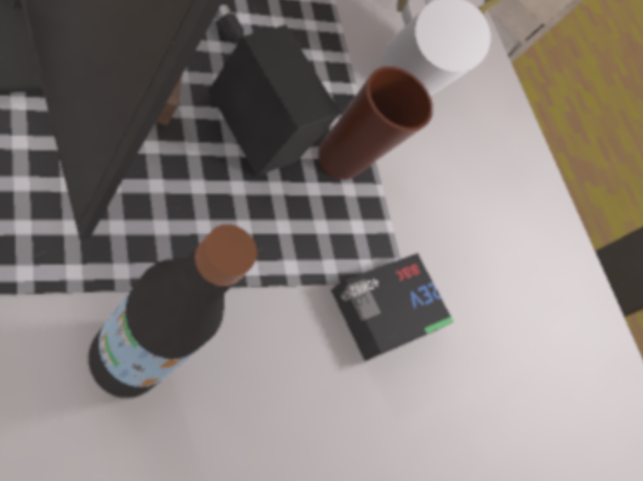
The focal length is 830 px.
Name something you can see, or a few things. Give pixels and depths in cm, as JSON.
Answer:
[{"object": "box", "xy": [272, 100], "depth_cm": 69.4}, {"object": "cup", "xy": [370, 128], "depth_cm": 71.2}, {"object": "bottle", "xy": [169, 314], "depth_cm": 49.7}]

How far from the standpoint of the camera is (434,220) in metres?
0.832

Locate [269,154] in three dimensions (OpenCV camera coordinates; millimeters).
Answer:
(-46, -76, 727)

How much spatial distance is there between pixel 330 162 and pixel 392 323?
16.0 centimetres

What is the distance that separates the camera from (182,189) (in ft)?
2.352

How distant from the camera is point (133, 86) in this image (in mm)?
441

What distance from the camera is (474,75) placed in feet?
3.084

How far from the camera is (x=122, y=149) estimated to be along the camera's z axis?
47.2 centimetres

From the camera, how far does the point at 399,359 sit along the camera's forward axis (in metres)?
0.752

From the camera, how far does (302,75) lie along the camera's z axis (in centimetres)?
70.6

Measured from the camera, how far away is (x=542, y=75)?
2.443 m

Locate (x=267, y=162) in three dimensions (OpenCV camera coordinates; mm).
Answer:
(-48, -69, 734)
